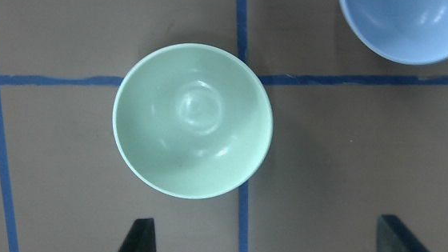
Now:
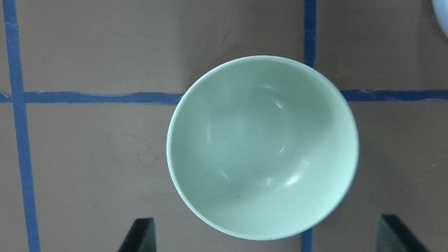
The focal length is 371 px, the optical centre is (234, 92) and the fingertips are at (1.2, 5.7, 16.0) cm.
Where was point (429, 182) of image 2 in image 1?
[348, 155]
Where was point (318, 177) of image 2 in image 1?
[244, 148]
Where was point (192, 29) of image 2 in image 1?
[140, 21]
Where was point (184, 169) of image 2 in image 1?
[130, 141]
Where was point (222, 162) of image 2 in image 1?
[166, 137]
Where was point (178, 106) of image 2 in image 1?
[121, 86]
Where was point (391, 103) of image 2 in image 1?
[313, 86]
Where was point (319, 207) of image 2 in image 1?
[243, 172]
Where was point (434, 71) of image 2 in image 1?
[349, 59]
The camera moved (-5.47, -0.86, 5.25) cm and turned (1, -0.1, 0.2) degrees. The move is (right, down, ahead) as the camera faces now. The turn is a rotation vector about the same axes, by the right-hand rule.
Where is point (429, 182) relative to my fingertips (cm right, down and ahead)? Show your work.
In image 1: (348, 155)
Lens distortion: small
With the camera's turn undone = (348, 155) rotated by (-1, 0.1, -0.2) degrees = (349, 161)
Shift in x = 349 - 429 = -80 px
Pixels from centre = 349 - 234 = 115 px
Depth = (focal length × move right - pixels from centre × move ahead) / shift = (371 × (-5.47) - 115 × 5.25) / (-80) = (-2029.37 - 603.75) / (-80) = -2633.12 / (-80) = 32.9 cm
Right of the camera = (x - centre x) × depth / focal length = (429 - 234) × 32.9 / 371 = 17.3 cm
Down from the camera = (y - centre y) × depth / focal length = (182 - 92) × 32.9 / 371 = 8.0 cm
Offset = (right, down, depth) - fingertips = (17.3, 8.0, 32.9) - (1.2, 5.7, 16.0) = (16.1, 2.3, 16.9) cm
Would the fingertips close on that exact spot? no
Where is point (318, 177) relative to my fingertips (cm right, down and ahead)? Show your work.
In image 1: (244, 148)
Lens distortion: small
With the camera's turn undone = (244, 148) rotated by (-1, 0.1, -0.2) degrees = (245, 155)
Shift in x = 245 - 318 = -73 px
Pixels from centre = 245 - 234 = 11 px
Depth = (focal length × move right - pixels from centre × move ahead) / shift = (371 × (-5.47) - 11 × 5.25) / (-73) = (-2029.37 - 57.75) / (-73) = -2087.12 / (-73) = 28.6 cm
Right of the camera = (x - centre x) × depth / focal length = (318 - 234) × 28.6 / 371 = 6.5 cm
Down from the camera = (y - centre y) × depth / focal length = (177 - 92) × 28.6 / 371 = 6.6 cm
Offset = (right, down, depth) - fingertips = (6.5, 6.6, 28.6) - (1.2, 5.7, 16.0) = (5.3, 0.9, 12.6) cm
Would the fingertips close on that exact spot? no
